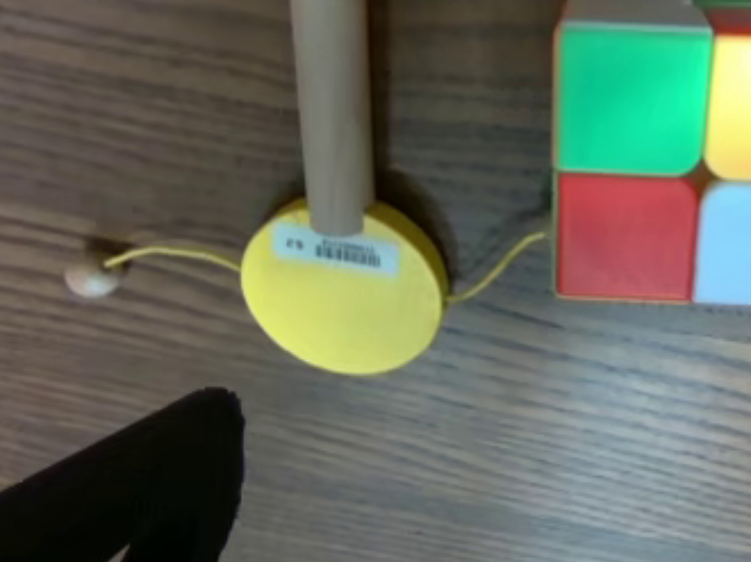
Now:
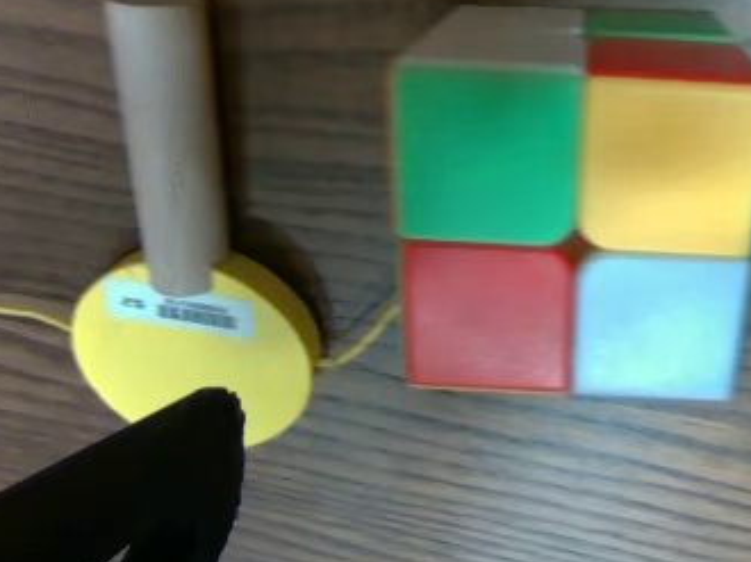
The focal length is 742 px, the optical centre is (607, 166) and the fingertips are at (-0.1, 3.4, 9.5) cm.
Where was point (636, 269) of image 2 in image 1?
out of view
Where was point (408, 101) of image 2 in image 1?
[568, 57]
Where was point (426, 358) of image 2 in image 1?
[572, 273]
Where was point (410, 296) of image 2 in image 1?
[563, 220]
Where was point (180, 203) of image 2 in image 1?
[341, 156]
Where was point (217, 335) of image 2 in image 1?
[364, 272]
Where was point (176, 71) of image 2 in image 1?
[343, 42]
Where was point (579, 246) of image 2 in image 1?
[704, 176]
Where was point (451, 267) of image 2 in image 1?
[598, 194]
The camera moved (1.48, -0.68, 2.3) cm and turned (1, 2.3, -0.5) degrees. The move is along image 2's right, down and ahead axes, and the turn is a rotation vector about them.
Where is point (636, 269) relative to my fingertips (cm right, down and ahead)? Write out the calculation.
Same point in image 1: out of view, so can't triangulate
Depth ≈ 10.1 cm
Right of the camera = (x − centre x) × depth ÷ focal length = (636 − 607) × 10.1 ÷ 742 = 0.4 cm
Down from the camera = (y − centre y) × depth ÷ focal length = (269 − 166) × 10.1 ÷ 742 = 1.4 cm
Offset = (right, down, depth) − fingertips = (0.4, 1.4, 10.1) − (-0.1, 3.4, 9.5) = (0.5, -2.0, 0.6) cm
Between the fingers? maybe
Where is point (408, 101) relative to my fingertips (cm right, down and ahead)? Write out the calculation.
Same point in image 1: (568, 57)
Lens distortion: small
Without the rotation = (568, 57) rotated by (-1, -2.3, 0.5) degrees = (539, 69)
Shift in x = 539 − 408 = 131 px
Pixels from centre = 539 − 607 = -68 px
Depth = (focal length × move right − pixels from centre × move ahead) ÷ shift = (742 × 1.48 − (-68) × 2.3) ÷ 131 = (1098.16 − (-156.4)) ÷ 131 = 1254.56 ÷ 131 = 9.6 cm
Right of the camera = (x − centre x) × depth ÷ focal length = (408 − 607) × 9.6 ÷ 742 = -2.6 cm
Down from the camera = (y − centre y) × depth ÷ focal length = (101 − 166) × 9.6 ÷ 742 = -0.8 cm
Offset = (right, down, depth) − fingertips = (-2.6, -0.8, 9.6) − (-0.1, 3.4, 9.5) = (-2.5, -4.2, 0.1) cm
Between the fingers? no
